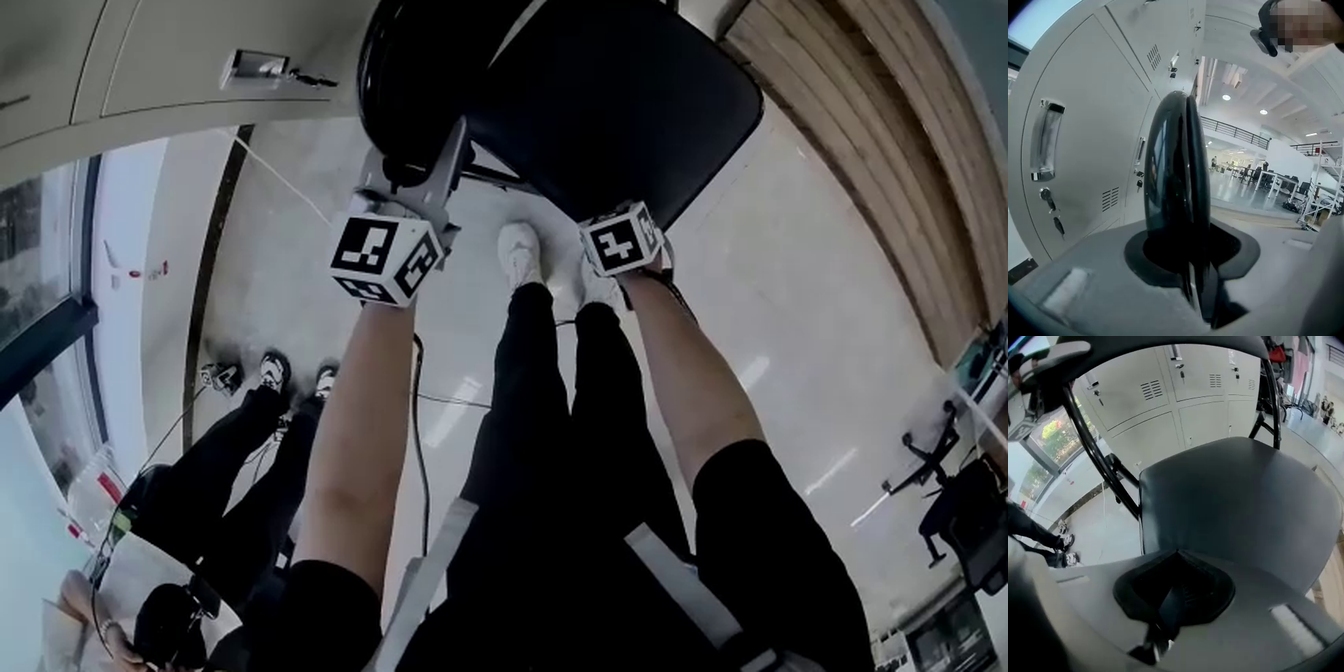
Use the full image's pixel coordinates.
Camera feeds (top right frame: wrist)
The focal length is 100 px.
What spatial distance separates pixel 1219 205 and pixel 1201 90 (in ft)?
21.013

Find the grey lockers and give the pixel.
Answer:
(1074,163)

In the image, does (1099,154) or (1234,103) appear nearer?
(1099,154)

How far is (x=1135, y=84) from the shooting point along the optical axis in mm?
204

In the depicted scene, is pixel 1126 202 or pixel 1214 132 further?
pixel 1214 132

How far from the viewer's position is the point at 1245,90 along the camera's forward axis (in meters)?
4.135

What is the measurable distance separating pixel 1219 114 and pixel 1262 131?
3560 millimetres

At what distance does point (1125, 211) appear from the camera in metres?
0.351

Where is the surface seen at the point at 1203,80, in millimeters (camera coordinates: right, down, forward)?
(1319, -4660, 4068)

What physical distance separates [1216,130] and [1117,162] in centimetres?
740.8

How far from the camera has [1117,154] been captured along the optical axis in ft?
0.812

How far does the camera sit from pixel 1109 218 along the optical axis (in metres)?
0.263

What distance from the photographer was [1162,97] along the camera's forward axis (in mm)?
372

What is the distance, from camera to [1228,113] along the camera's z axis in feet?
19.092

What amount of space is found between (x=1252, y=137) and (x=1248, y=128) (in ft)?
2.203

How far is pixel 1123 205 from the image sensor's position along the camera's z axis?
13.05 inches

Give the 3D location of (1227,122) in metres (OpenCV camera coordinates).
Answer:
(3.600, -3.265, 6.070)
